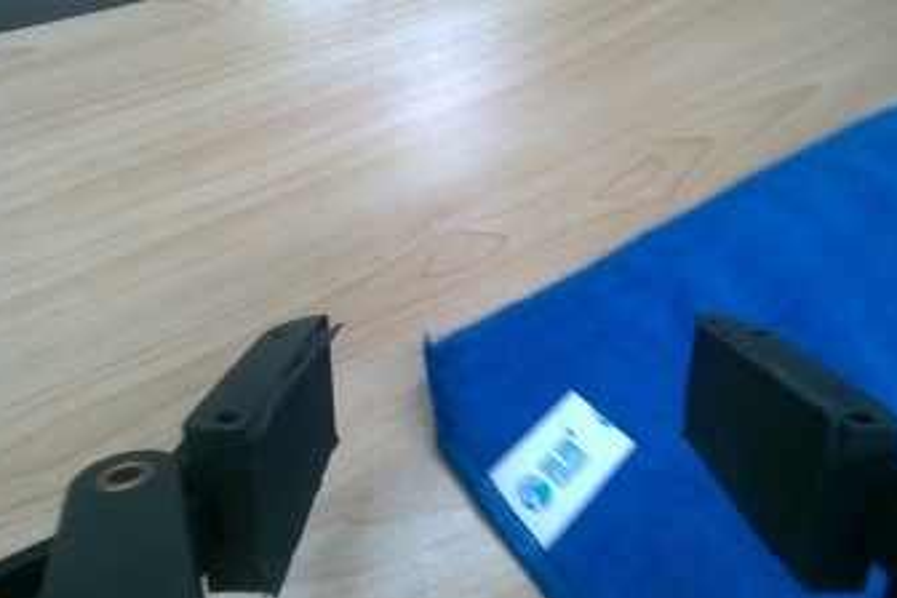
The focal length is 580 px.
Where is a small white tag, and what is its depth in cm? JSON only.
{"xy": [553, 473], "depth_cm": 14.3}
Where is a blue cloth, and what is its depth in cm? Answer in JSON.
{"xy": [850, 249], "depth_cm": 19.3}
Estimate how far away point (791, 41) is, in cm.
26.8
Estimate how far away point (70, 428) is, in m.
0.14
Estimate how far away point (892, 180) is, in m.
0.21
